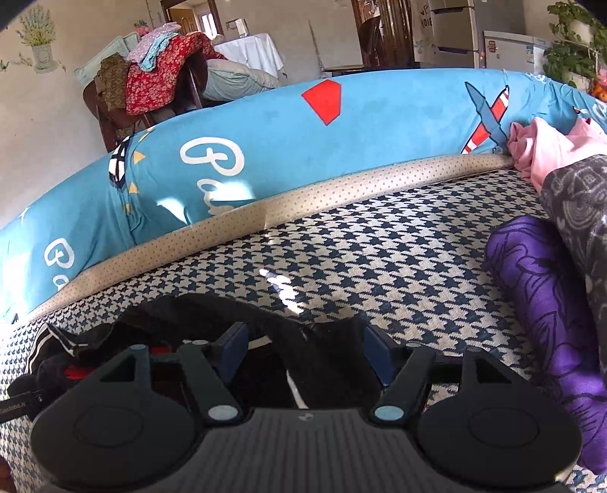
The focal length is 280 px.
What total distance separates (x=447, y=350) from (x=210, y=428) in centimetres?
21.7

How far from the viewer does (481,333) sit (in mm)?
211

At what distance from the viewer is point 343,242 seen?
0.324 metres

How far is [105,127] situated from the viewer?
102.4 cm

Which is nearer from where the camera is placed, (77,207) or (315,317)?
(315,317)

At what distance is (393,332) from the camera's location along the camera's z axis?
23.5 cm

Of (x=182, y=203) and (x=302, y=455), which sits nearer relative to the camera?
(x=302, y=455)

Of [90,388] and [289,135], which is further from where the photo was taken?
[289,135]

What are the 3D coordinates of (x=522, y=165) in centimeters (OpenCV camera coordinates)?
(35.7, -16.0, 34.0)

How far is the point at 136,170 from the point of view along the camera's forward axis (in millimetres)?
325

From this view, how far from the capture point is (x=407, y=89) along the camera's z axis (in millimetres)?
343

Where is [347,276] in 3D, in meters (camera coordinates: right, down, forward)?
(0.043, 0.014, 0.287)

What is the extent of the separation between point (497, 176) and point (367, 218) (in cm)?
25.0

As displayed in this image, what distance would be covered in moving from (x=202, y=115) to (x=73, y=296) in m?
0.354

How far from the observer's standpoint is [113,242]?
0.353 m

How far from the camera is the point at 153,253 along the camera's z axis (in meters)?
0.355

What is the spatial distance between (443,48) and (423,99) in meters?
2.206
